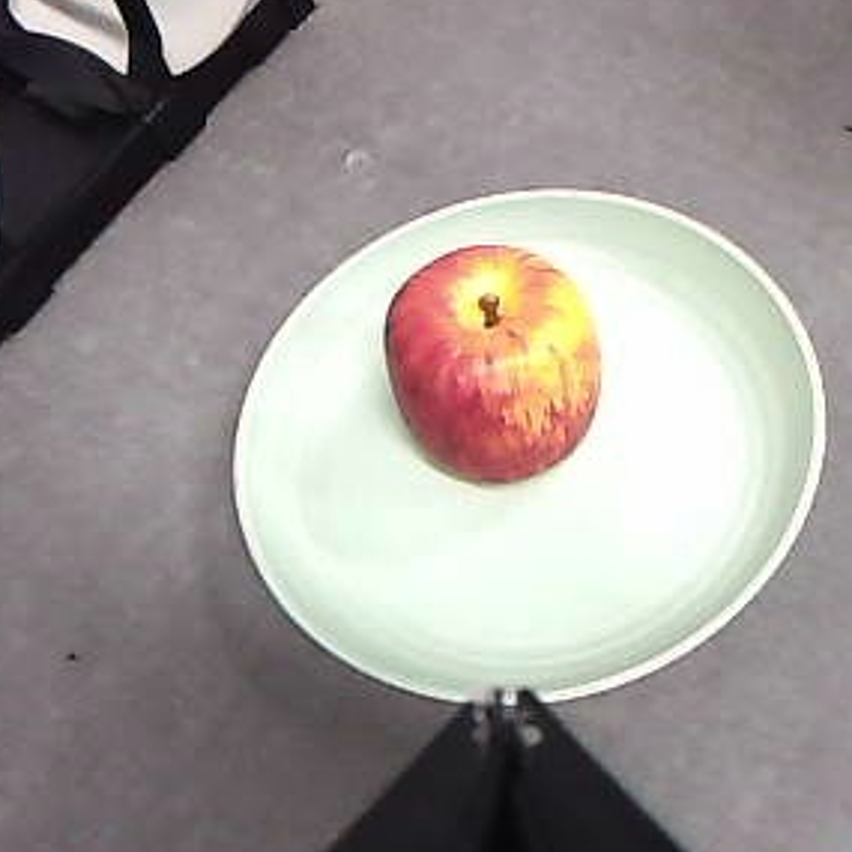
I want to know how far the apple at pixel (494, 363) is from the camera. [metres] 0.426 metres
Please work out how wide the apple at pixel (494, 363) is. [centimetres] 7.1 centimetres
